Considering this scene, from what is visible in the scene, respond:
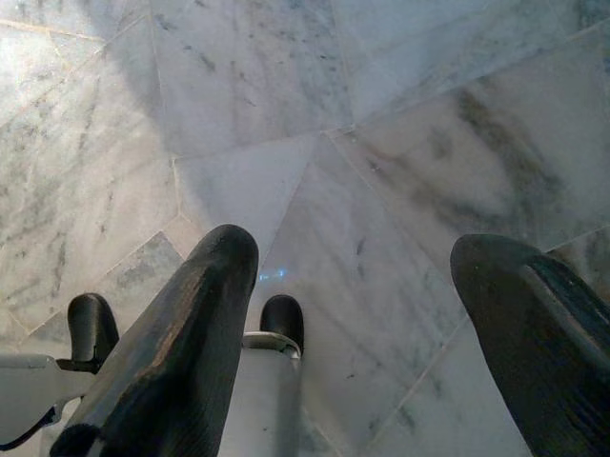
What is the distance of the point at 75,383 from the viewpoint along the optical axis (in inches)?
18.97

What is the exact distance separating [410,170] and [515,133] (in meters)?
0.20

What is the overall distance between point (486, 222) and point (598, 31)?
0.39 metres

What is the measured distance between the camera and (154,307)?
74mm

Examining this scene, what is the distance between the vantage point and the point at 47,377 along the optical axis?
438mm

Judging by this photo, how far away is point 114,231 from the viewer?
64.8cm

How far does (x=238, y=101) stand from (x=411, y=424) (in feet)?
2.02

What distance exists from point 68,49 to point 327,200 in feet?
1.71

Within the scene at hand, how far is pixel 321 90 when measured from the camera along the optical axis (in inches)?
25.71

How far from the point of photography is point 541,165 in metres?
0.66

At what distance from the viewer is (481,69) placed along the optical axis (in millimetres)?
657

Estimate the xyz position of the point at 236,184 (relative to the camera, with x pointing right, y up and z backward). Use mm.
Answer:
(-115, 70, -649)

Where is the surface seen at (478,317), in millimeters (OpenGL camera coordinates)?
(40, -21, -89)

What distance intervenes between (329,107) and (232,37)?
8.18 inches

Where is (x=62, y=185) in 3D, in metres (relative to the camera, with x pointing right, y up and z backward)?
(-0.414, 0.069, -0.652)

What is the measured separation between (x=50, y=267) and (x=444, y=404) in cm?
70.1

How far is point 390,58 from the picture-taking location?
0.66 metres

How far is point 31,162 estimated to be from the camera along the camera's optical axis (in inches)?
25.76
